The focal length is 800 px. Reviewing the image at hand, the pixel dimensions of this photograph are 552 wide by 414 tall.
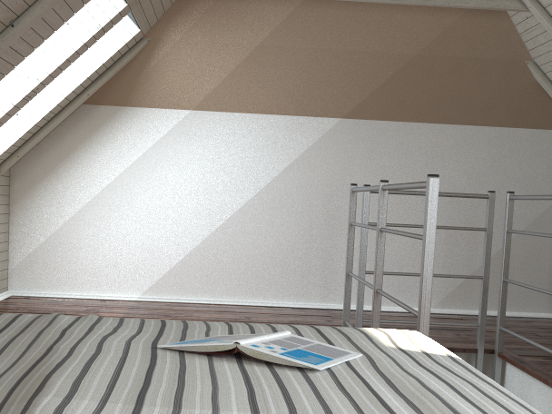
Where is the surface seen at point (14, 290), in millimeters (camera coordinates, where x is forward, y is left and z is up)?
(5331, 1758, -560)

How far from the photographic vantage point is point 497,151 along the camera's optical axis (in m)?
5.53

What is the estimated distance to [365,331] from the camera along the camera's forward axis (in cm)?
169

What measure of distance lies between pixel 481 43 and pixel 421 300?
10.1 ft

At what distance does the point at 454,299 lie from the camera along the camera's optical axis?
552 centimetres

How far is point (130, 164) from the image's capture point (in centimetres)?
537

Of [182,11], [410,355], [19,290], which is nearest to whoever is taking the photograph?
[410,355]

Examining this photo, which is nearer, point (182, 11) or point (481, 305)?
point (481, 305)

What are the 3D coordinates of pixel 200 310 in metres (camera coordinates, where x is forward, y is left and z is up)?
(5.03, 0.48, -0.66)

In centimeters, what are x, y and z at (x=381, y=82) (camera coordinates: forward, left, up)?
(530, -69, 81)

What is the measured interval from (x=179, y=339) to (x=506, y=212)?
2.99 meters

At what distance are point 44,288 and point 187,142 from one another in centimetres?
138

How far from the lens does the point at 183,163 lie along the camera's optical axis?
5391 mm

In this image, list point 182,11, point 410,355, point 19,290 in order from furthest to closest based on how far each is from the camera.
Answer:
point 19,290 → point 182,11 → point 410,355

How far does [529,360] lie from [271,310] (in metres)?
1.83

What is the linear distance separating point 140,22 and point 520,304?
3.15 metres

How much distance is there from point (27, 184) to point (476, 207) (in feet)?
9.97

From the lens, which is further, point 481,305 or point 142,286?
point 142,286

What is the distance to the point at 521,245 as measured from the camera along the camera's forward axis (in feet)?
18.2

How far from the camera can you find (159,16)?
4.95 meters

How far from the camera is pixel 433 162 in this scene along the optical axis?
550 centimetres

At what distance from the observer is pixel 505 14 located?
16.5ft
